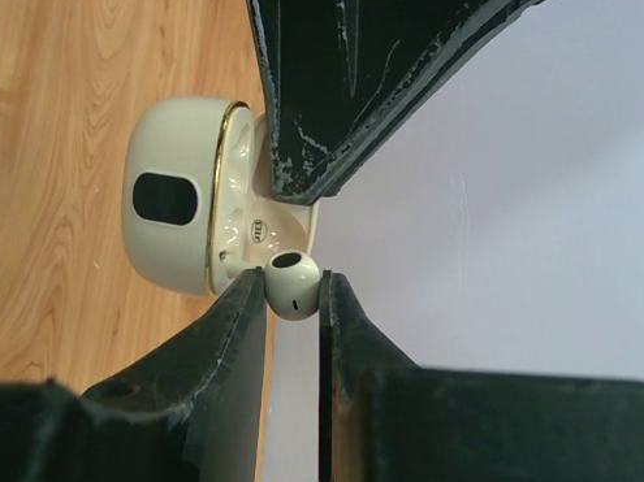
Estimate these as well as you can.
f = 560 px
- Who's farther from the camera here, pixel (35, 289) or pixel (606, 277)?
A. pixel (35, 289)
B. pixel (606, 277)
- B
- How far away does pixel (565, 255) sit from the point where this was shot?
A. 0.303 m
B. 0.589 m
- B
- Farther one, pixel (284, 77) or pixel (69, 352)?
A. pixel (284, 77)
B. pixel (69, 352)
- B
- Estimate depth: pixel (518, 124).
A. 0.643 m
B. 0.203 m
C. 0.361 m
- A
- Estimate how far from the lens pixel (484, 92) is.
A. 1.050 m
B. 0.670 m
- B
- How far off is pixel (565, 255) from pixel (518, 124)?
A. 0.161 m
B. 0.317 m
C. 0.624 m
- A
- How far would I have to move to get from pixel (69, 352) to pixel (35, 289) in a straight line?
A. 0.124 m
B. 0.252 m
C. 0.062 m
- C
